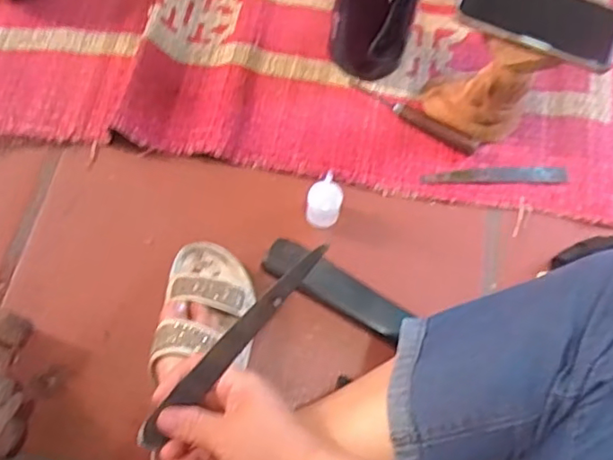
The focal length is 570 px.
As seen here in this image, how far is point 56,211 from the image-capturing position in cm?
64.2

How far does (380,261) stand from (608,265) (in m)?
0.273

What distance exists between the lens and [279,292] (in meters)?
0.426

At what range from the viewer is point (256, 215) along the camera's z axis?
641 mm

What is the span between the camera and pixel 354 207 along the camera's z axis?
25.72 inches

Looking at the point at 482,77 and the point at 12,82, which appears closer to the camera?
the point at 482,77

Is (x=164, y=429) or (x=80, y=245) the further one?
(x=80, y=245)

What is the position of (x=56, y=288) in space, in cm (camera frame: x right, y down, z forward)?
(-26.5, 6.1, 60.7)

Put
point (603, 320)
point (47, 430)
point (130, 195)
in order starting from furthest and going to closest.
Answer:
point (130, 195) → point (47, 430) → point (603, 320)

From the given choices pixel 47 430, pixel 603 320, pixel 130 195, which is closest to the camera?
pixel 603 320

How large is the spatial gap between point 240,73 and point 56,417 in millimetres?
436

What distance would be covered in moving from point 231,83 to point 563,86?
1.368 feet

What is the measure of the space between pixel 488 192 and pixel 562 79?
19.0 cm

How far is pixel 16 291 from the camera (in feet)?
1.998

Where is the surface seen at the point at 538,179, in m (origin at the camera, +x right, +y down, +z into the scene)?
(0.271, -0.061, 0.672)

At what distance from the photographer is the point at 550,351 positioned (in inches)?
15.47

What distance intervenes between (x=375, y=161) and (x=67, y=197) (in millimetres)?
359

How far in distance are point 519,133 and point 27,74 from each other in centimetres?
60.8

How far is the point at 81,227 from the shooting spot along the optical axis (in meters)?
0.632

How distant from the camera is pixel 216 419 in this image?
16.43 inches

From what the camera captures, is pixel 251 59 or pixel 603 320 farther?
pixel 251 59

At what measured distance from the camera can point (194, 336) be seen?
1.726ft

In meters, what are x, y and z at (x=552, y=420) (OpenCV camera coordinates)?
(0.164, 0.125, 0.396)
